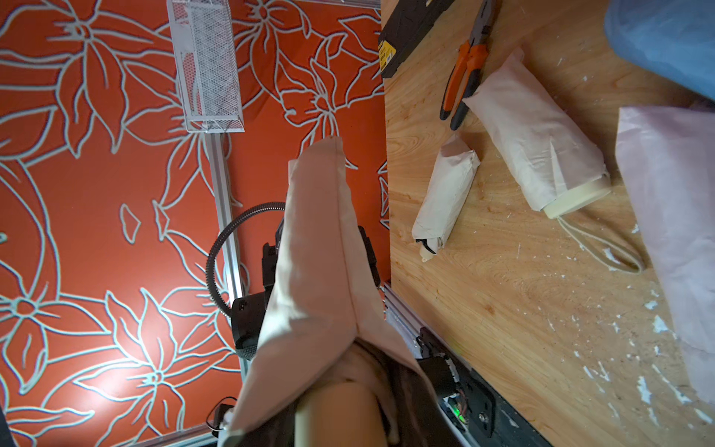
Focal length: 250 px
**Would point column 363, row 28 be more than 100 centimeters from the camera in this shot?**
No.

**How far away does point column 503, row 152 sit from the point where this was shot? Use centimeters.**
Roughly 27 centimeters.

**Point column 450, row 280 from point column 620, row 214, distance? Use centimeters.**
Roughly 27 centimeters.

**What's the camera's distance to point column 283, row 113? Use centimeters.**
Roughly 63 centimeters.

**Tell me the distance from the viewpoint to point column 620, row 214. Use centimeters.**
Roughly 22 centimeters.

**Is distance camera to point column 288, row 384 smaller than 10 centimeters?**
Yes.

